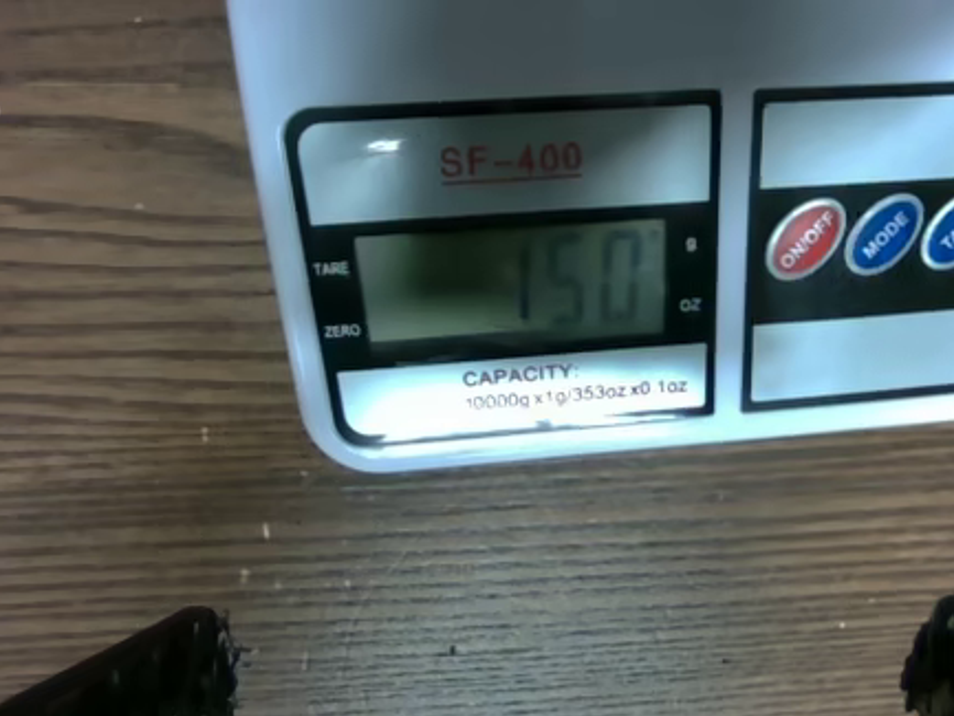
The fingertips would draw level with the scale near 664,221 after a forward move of 5 centimetres.
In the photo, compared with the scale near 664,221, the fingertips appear lower.
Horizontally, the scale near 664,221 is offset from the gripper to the right.
